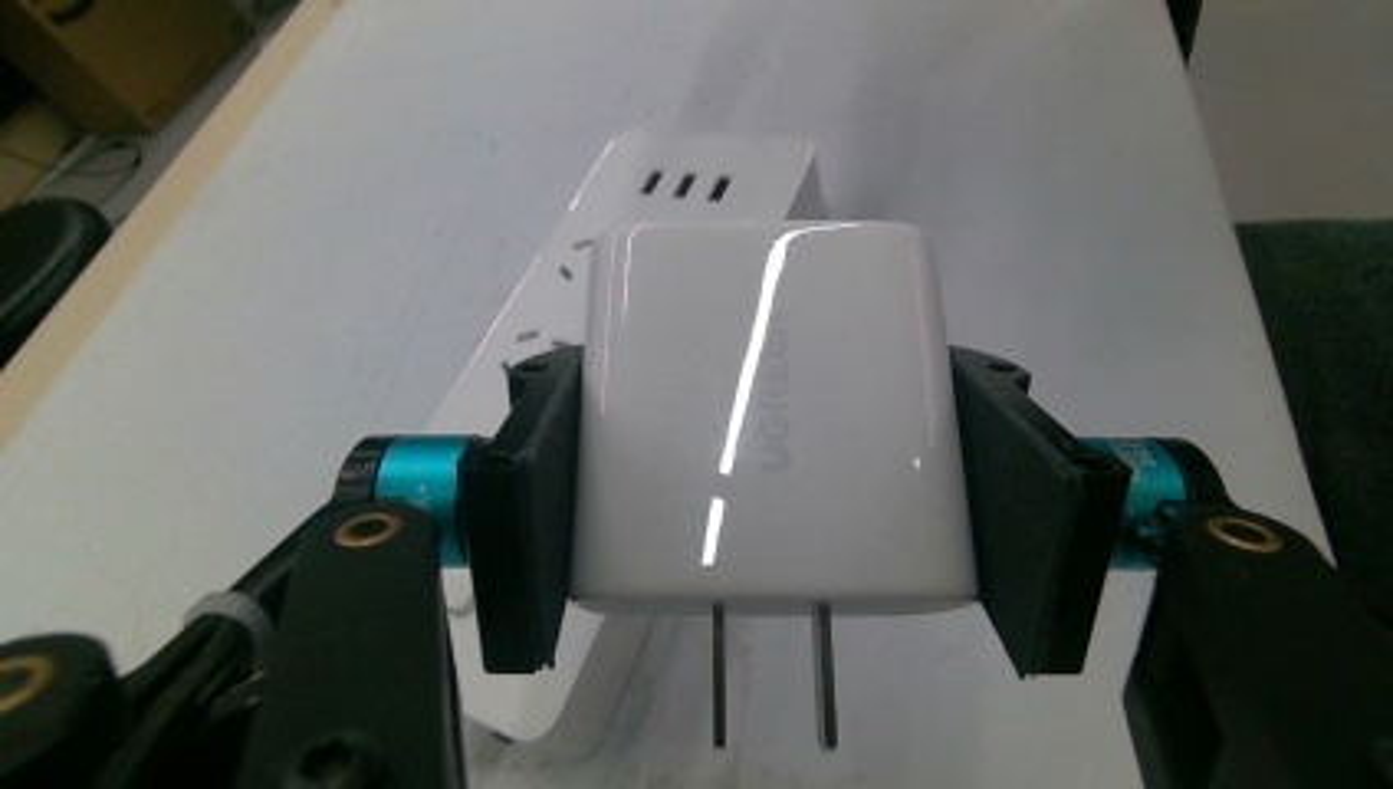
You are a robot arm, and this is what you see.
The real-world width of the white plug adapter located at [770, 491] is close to 5.1 cm.
